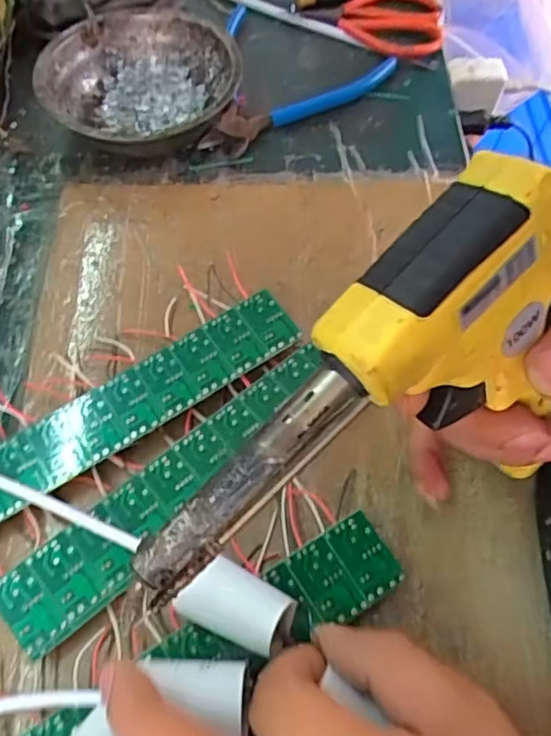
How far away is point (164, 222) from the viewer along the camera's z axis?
376mm

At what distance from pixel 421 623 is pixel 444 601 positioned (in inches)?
0.57

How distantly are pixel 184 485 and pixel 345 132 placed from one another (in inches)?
10.75

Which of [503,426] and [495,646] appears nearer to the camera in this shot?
[503,426]

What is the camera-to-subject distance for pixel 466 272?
175mm

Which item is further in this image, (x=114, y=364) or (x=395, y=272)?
(x=114, y=364)

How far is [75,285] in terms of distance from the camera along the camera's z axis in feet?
1.142

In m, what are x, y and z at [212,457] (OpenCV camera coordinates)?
(-0.030, 0.043, 0.284)

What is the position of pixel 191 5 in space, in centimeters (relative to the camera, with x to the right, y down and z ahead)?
(-6.7, -28.5, 49.4)

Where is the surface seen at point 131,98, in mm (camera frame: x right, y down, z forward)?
(-98, -181, 415)

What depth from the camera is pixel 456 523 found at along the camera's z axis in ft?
0.939

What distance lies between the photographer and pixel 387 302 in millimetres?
175

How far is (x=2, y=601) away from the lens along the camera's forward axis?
0.244 meters

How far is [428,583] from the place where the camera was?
272mm

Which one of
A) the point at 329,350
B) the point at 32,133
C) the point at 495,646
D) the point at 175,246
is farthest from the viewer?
the point at 32,133

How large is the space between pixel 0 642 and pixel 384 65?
16.89 inches

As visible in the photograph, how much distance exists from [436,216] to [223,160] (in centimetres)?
25.6

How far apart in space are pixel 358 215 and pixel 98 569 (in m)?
0.256

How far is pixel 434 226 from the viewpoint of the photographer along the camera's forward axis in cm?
18.3

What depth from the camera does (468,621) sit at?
264 mm

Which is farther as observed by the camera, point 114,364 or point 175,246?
point 175,246

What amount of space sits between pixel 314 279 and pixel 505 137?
30.7 centimetres

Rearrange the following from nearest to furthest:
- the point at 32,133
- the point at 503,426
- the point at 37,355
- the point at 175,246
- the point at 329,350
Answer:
the point at 329,350 → the point at 503,426 → the point at 37,355 → the point at 175,246 → the point at 32,133
